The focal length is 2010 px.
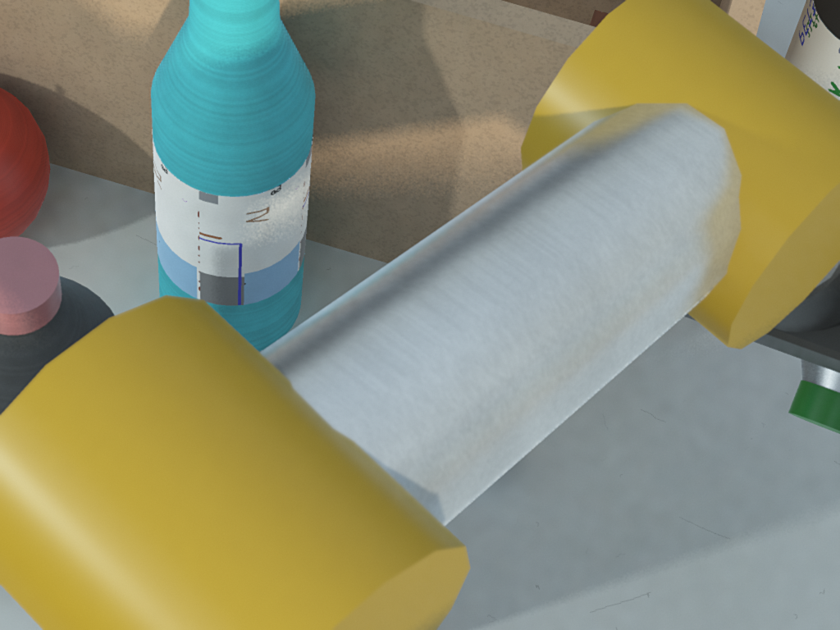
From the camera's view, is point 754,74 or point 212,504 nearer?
point 212,504

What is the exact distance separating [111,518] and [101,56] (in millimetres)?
477

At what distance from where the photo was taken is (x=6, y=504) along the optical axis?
14.49 inches

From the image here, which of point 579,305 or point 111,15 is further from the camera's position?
point 111,15

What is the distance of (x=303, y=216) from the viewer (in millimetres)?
786

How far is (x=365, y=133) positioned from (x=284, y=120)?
0.083 meters

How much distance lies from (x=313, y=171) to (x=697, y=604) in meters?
0.234

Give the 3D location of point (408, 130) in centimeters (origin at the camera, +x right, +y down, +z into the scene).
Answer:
(-0.4, -7.2, 79.0)

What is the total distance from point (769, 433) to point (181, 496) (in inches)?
20.49

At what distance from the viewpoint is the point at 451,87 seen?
0.760 m

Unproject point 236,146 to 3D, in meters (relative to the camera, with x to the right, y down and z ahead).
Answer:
(-0.065, -0.060, 0.718)

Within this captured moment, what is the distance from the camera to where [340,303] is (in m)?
0.424

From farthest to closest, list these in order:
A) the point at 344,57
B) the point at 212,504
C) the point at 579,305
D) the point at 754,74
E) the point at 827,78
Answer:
the point at 827,78 > the point at 344,57 > the point at 754,74 > the point at 579,305 > the point at 212,504

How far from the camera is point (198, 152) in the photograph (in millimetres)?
722

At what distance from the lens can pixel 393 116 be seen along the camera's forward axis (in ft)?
2.576

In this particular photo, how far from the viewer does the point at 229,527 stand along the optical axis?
35.4 cm

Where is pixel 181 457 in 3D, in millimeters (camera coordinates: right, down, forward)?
(-43, 25, 360)

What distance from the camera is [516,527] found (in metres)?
0.808

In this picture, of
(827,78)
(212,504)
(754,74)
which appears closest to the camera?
(212,504)

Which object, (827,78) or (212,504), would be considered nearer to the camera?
(212,504)

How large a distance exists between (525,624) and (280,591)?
448mm

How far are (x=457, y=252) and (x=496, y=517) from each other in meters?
0.386

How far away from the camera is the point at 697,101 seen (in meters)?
0.499
